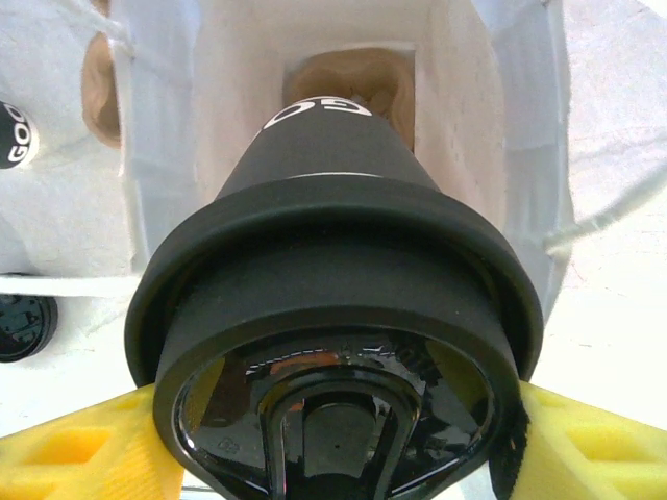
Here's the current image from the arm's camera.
The spot at 417,247 sits 0.072 metres from the camera.
The direct distance between the spot at 417,247 and the spot at 645,125 works out to 0.393 metres.
The image puts the spot at 645,125 at a depth of 0.349 metres.
Of the spot at 224,422 and the spot at 575,68, the shallower in depth is the spot at 224,422.
By my estimate, the spot at 518,183 is 0.149 metres from the camera.
The z-distance from the camera to the spot at 634,247 is 0.361 metres.
From the lens, the spot at 162,445 is about 0.080 metres away.
